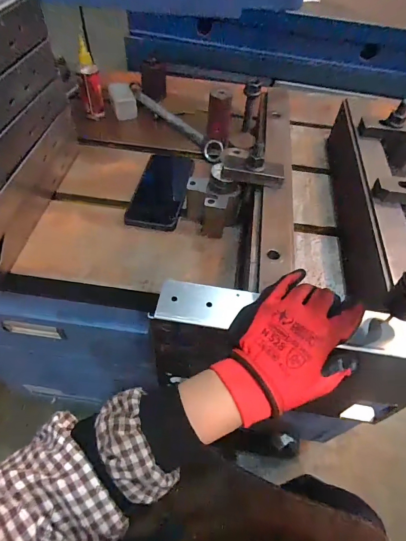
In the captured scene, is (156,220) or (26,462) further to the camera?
(156,220)

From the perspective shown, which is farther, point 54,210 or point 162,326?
point 54,210

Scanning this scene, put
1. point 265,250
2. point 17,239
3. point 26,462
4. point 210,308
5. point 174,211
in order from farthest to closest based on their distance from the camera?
point 174,211
point 17,239
point 265,250
point 210,308
point 26,462

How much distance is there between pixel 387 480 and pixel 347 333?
99.5 centimetres

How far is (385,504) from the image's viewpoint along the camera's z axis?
3.193 feet

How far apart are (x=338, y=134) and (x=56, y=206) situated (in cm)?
50.8

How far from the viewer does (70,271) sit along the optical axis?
441 mm

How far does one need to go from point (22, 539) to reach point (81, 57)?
68.5cm

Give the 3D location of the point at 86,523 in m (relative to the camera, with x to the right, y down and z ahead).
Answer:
(-0.080, 0.175, 0.232)

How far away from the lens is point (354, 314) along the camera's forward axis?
307 millimetres

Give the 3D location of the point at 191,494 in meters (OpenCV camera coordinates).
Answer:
(-0.017, 0.328, 0.490)

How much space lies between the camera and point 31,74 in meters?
0.43

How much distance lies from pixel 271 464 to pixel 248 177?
0.94 meters

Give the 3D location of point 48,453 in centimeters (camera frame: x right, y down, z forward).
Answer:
(-11.6, 13.7, 25.1)

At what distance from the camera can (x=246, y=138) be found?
0.57 metres

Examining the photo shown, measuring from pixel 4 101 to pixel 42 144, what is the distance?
8.6 cm

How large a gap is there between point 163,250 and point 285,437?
77.1 centimetres

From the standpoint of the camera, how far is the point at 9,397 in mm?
1147

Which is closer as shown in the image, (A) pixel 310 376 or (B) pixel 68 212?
(A) pixel 310 376

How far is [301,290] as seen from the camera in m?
0.32

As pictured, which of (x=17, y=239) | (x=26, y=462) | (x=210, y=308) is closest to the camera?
(x=26, y=462)

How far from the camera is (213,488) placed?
1.667 ft

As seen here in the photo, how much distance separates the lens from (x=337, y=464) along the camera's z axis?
1030 millimetres
